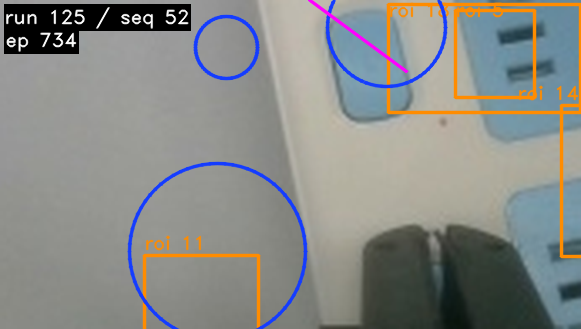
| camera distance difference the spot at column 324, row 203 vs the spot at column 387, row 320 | 0.037 metres. |
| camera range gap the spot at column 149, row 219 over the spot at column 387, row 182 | 0.032 metres. |
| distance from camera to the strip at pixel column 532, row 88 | 0.115 metres. |
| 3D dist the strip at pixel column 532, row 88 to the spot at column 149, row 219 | 0.076 metres. |
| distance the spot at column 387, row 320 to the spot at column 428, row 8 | 0.061 metres. |
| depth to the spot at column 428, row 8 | 0.120 metres. |
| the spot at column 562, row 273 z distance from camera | 0.108 metres. |
